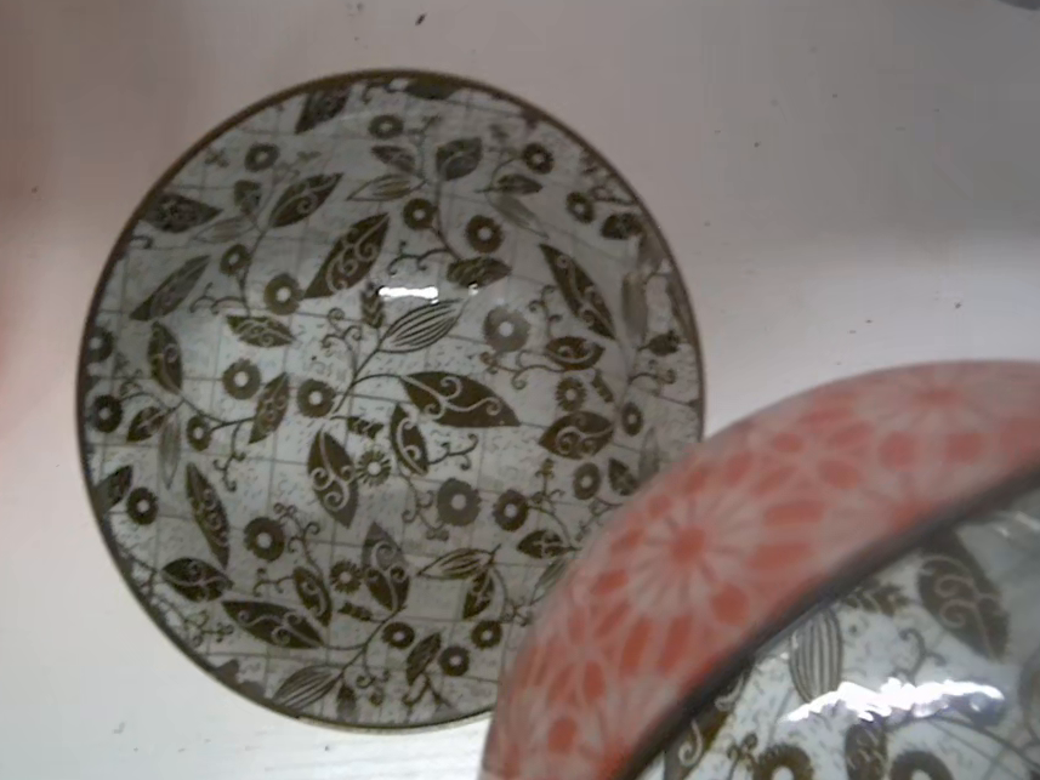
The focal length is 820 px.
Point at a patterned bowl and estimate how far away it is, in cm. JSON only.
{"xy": [390, 362], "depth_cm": 19.4}
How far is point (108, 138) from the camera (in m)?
0.20
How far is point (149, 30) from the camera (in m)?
0.20
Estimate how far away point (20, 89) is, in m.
0.19
